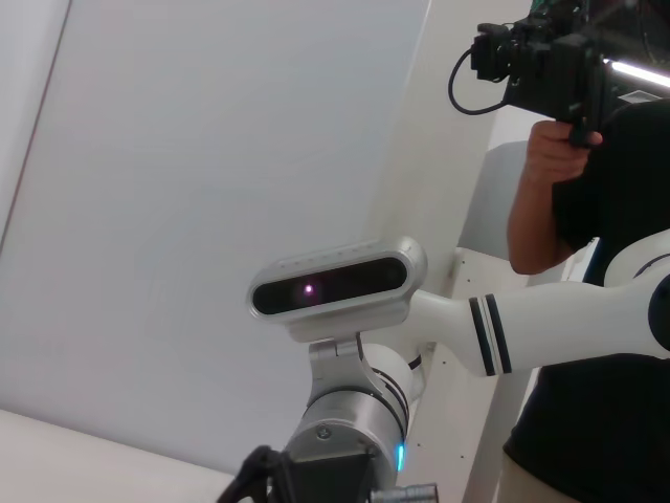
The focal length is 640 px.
(1) Taking the spot at pixel column 291, row 204 as the reference, how far behind it is the person at column 586, row 210 in depth?
Solution: ~12.3 cm
(2) How much distance separates the camera from the spot at pixel column 111, row 112?
Solution: ~68.5 cm
(3) Q: distance between the spot at pixel column 179, row 163 and the person at column 586, row 210?
Solution: ~50.8 cm
